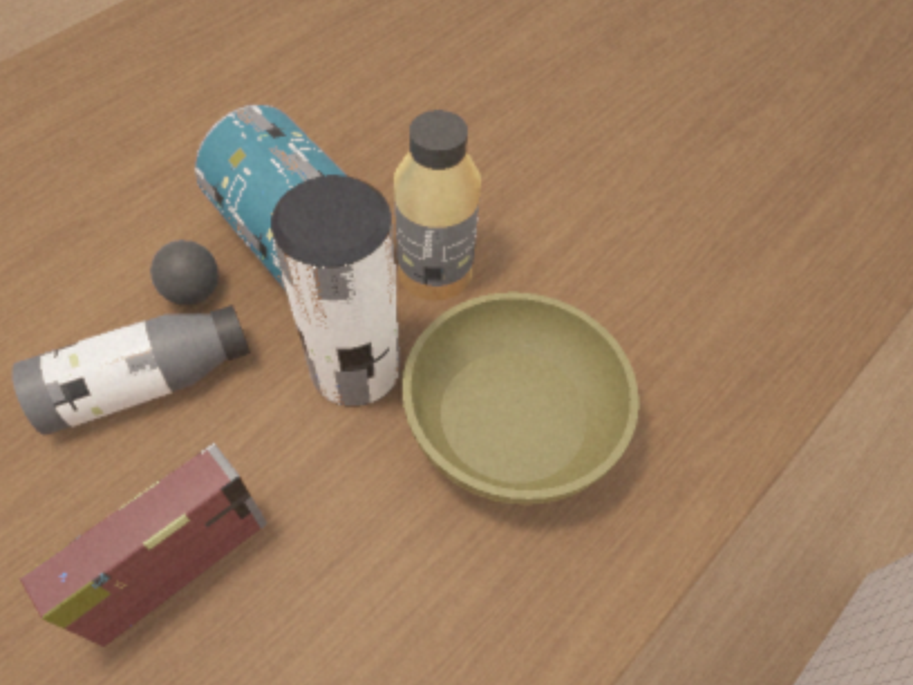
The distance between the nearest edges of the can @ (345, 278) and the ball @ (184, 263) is 74 mm.
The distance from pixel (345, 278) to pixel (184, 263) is 155 mm.
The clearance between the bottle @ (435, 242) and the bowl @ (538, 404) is 31 mm.
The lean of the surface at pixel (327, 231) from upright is 90°.
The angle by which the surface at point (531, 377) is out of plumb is 90°.
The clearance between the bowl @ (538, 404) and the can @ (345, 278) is 9 mm.
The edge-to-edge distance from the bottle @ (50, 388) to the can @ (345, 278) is 33 mm.
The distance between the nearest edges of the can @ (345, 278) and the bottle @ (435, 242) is 38 mm.
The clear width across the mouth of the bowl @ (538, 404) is 115 mm.
